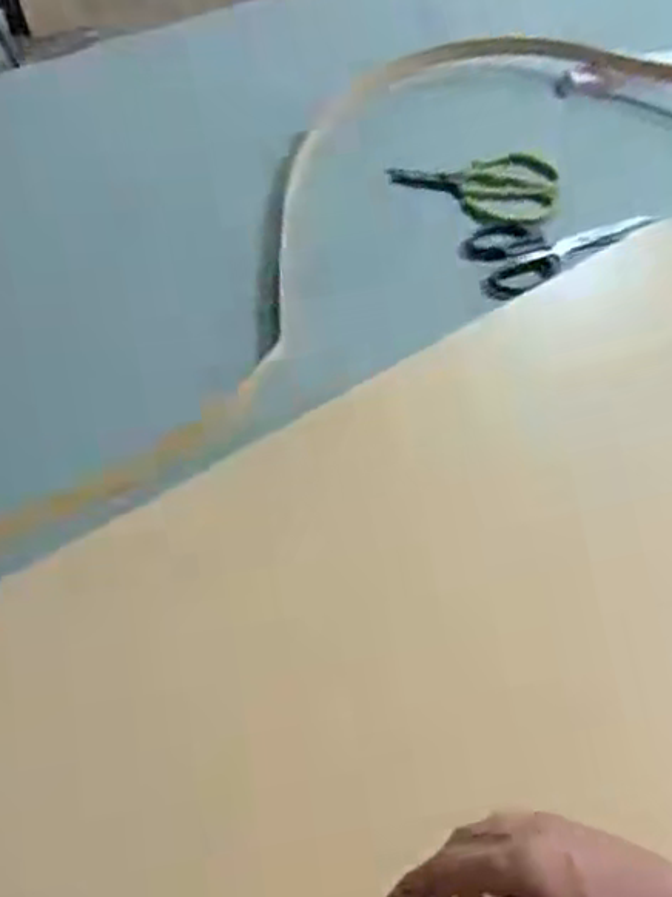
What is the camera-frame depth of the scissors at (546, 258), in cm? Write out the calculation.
Edges: (465, 240), (655, 223)
True size across the line of sight ≈ 18.3 cm
Size in pixels = √((655 − 465)² + (240 − 223)²) = 191 px
Focal length ≈ 980 px
Depth = focal length × true size / size in pixels = 980 × 18.3 / 191 = 93.9 cm
